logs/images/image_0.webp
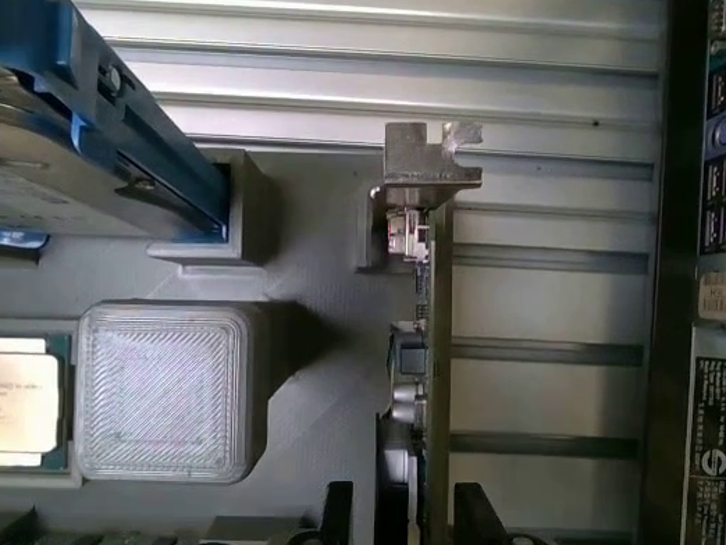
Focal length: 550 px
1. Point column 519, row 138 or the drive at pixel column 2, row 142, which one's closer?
The drive at pixel column 2, row 142.
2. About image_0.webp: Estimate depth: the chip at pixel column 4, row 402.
204 millimetres.
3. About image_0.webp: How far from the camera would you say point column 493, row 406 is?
230 millimetres.
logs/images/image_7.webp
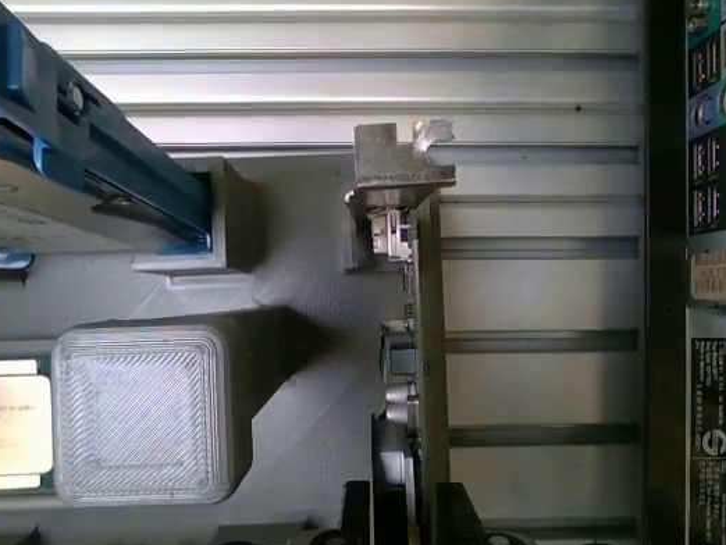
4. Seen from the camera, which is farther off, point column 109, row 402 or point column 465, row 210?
Point column 465, row 210.
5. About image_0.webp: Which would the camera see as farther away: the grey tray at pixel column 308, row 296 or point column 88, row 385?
The grey tray at pixel column 308, row 296.
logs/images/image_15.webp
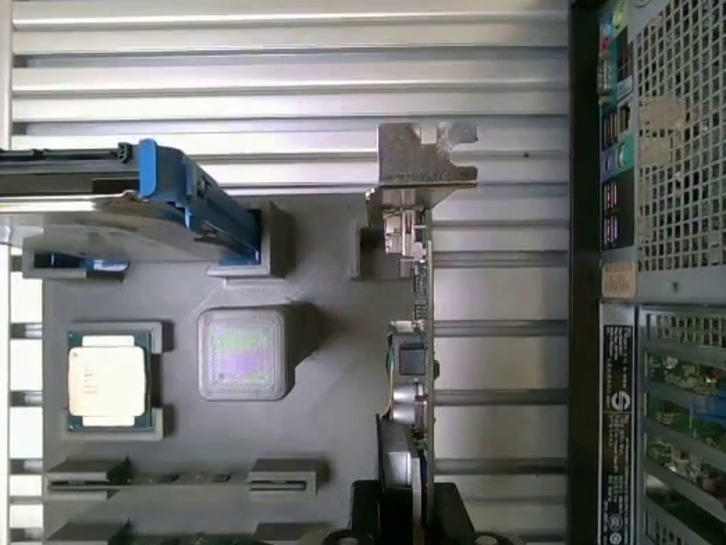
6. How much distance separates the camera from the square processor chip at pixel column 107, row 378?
291 millimetres.
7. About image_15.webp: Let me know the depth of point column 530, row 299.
313 millimetres.
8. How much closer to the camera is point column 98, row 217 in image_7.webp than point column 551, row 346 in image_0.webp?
87 millimetres.
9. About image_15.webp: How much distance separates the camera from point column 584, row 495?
290 millimetres.
